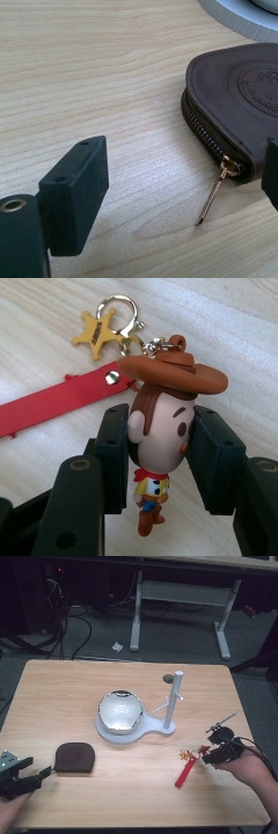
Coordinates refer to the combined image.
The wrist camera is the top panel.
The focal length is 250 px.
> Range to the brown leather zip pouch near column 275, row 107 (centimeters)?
roughly 13.9 cm
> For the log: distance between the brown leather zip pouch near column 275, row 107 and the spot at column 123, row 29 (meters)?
roughly 0.142 m
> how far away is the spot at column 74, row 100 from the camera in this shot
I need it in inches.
roughly 6.4 in
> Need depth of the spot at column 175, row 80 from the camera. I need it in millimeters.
roughly 184 mm
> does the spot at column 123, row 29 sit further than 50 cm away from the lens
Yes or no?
no
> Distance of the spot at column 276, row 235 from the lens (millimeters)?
roughly 122 mm
